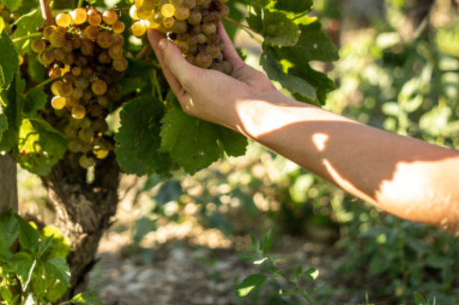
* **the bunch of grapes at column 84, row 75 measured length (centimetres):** 17.7
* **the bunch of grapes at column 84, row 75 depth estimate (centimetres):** 111.6
